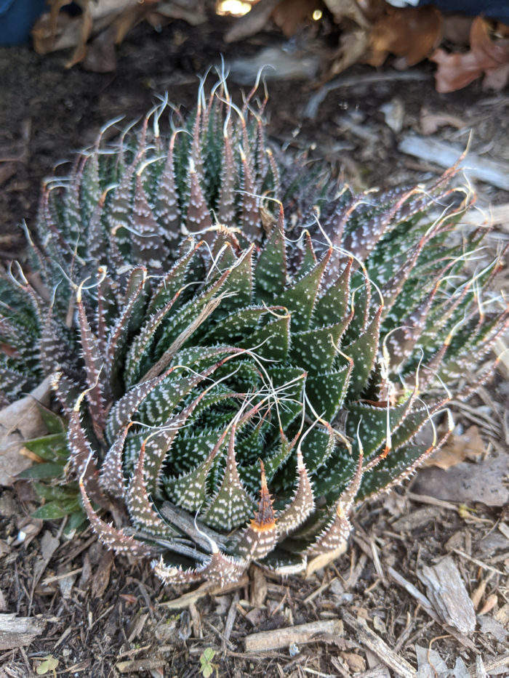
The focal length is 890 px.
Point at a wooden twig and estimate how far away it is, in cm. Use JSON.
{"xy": [291, 635], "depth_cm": 39.6}
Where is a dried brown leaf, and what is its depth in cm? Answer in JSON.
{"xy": [406, 35], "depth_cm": 61.6}
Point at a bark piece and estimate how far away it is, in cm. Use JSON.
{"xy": [449, 595], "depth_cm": 41.5}
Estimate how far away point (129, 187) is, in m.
0.410
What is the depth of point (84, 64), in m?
0.595
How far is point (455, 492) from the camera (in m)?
0.455
